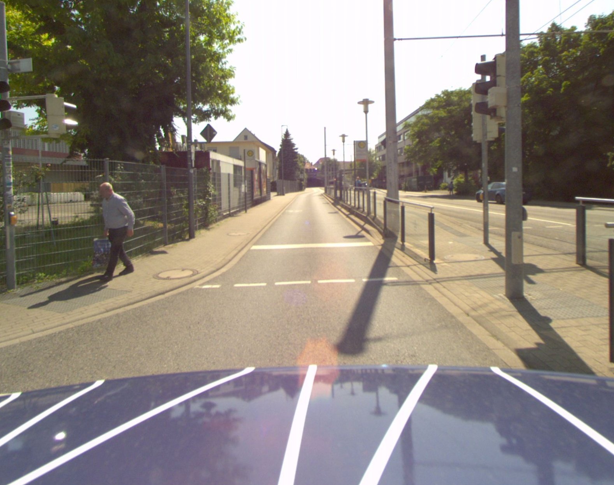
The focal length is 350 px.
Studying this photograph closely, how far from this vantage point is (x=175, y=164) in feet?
49.5

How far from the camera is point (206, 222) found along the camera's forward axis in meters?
12.9

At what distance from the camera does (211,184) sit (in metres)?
13.4

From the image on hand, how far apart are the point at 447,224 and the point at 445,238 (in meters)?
1.89

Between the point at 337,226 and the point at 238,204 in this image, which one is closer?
the point at 337,226

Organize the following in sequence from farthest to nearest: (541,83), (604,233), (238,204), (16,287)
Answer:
(541,83) > (238,204) > (604,233) > (16,287)

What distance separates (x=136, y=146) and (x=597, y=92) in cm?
3023

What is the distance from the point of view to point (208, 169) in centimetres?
1282

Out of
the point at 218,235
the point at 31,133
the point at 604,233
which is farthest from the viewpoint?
the point at 31,133

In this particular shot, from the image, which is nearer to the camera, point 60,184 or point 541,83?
point 60,184

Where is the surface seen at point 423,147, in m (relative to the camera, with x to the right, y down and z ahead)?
(13.35, -10.82, 39.29)

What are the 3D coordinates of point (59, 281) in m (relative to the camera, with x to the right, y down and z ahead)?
(-4.39, 0.65, 6.53)

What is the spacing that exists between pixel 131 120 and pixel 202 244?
18.0 ft

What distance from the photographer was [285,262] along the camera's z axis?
8.00 metres

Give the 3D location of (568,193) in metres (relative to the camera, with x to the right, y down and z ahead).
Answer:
(18.52, -3.48, 24.58)

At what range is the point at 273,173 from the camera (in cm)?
7123

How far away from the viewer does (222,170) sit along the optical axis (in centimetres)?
1694

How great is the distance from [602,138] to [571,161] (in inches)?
106

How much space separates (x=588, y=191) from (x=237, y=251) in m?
30.0

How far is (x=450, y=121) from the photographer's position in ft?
115

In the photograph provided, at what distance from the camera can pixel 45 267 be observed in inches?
290

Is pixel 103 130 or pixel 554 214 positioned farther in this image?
pixel 554 214

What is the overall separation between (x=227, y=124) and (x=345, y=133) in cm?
1001
